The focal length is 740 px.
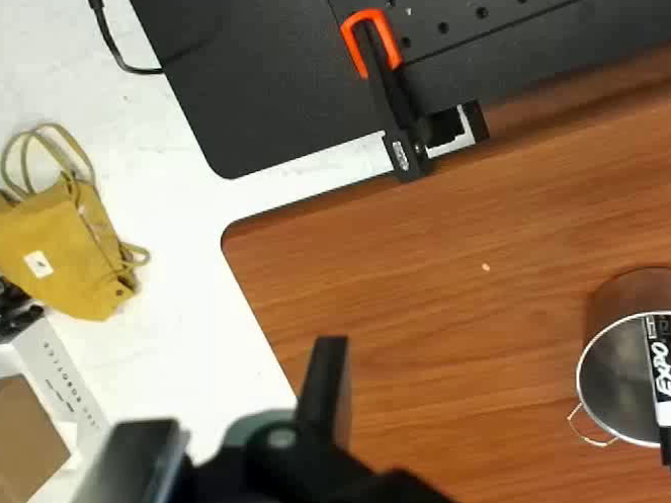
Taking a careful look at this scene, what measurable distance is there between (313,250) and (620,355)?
0.231 metres

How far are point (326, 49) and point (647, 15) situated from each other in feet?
0.662

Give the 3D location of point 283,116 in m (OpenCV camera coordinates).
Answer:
(-0.035, -0.094, 0.533)

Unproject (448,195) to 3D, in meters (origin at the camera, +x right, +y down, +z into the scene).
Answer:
(0.077, -0.038, 0.497)

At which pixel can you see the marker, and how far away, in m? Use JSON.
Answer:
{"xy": [664, 369], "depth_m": 0.421}

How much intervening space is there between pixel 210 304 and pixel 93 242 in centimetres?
33.4

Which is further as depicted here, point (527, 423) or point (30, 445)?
point (30, 445)

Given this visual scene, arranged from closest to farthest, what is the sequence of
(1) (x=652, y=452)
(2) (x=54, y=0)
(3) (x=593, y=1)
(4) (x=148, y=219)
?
(3) (x=593, y=1) → (1) (x=652, y=452) → (2) (x=54, y=0) → (4) (x=148, y=219)

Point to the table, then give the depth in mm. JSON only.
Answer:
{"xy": [425, 264], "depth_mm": 525}

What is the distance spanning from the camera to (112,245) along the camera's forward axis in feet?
6.783

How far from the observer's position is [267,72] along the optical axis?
1.707 feet

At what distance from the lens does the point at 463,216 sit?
0.499 m

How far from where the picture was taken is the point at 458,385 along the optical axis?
0.559 m

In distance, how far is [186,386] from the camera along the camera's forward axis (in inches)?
86.90

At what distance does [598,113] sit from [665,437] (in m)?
0.201

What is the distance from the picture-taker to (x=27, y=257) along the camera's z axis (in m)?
2.081

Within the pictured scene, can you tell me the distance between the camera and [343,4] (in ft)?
1.564

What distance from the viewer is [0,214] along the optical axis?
6.838 feet
